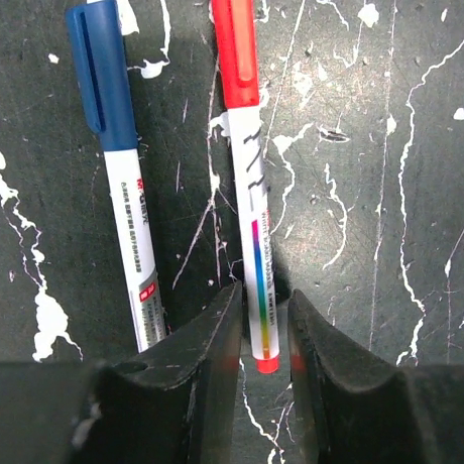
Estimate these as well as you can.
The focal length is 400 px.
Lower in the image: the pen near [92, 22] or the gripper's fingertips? the gripper's fingertips
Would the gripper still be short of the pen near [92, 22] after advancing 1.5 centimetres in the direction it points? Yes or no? yes
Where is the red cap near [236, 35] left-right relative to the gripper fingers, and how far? left: 0.8 centimetres
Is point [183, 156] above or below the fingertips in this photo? above
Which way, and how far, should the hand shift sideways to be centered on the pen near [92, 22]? left: 4.7 centimetres
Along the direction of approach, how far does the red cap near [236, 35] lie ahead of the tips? 3.8 centimetres
